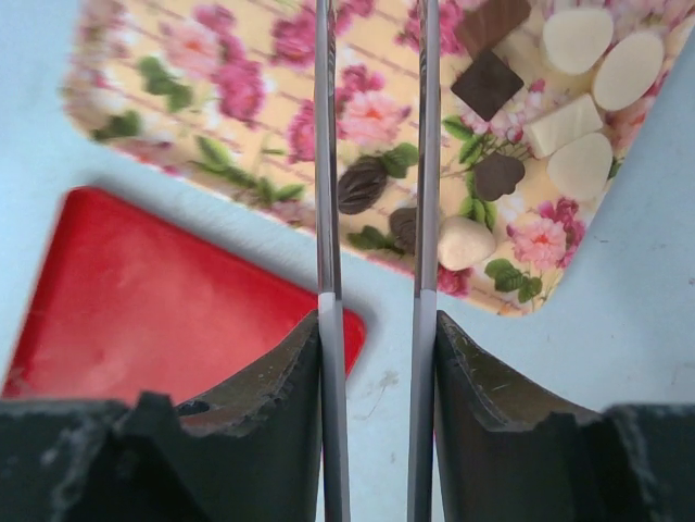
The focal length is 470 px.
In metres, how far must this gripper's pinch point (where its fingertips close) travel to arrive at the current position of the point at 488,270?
0.140

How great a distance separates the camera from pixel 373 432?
30.4 cm

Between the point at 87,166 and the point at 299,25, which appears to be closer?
the point at 299,25

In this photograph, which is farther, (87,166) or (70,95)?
(87,166)

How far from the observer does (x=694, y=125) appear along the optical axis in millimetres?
238

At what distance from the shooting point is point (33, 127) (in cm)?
29.3

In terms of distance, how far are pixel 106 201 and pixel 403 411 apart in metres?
0.225

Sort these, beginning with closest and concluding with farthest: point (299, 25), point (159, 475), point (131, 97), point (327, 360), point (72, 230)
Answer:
1. point (159, 475)
2. point (327, 360)
3. point (299, 25)
4. point (131, 97)
5. point (72, 230)

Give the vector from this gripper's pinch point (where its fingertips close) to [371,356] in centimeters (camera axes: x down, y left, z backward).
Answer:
(4.1, -0.6, -14.4)

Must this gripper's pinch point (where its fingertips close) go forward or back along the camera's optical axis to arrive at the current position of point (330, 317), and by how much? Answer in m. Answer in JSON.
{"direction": "back", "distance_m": 0.028}

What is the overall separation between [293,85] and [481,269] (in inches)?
5.85

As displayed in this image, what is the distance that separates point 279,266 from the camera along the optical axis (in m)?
0.289

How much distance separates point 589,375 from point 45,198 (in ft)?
1.160

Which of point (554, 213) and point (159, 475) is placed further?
point (554, 213)

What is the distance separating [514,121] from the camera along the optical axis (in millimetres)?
248

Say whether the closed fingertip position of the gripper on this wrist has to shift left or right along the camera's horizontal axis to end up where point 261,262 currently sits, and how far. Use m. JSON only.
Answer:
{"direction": "left", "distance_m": 0.062}

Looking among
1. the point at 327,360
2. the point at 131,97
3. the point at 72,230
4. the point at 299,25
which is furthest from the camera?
the point at 72,230

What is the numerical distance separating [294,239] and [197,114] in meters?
0.090

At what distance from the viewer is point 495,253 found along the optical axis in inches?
10.47

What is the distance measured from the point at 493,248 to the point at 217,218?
164 mm

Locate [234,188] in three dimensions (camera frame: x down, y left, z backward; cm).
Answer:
(-4.1, 6.4, -27.3)

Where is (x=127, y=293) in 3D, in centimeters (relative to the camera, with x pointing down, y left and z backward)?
(2.0, 13.9, -30.6)

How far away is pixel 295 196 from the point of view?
276 millimetres

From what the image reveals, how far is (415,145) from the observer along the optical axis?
0.846 ft

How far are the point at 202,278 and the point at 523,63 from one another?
0.730 feet

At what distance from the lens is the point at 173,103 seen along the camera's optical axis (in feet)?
0.901

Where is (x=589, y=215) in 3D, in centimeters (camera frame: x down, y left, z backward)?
(-2.4, -13.0, -24.2)
